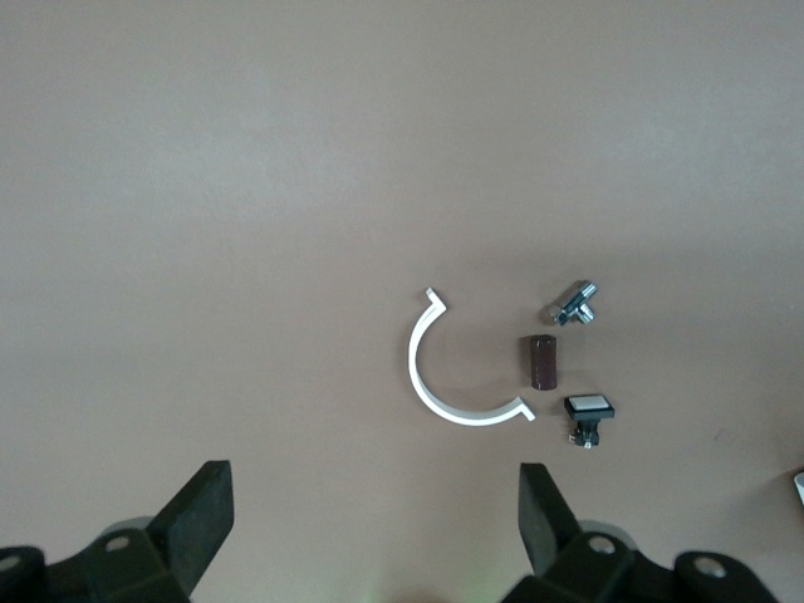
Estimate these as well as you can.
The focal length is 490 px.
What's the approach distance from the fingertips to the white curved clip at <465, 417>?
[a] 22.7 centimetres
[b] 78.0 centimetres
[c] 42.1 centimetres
c
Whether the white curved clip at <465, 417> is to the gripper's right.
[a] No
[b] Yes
b
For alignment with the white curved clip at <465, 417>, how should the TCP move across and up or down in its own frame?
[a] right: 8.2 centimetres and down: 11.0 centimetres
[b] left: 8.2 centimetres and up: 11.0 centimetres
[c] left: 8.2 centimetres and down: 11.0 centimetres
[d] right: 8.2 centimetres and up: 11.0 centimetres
a
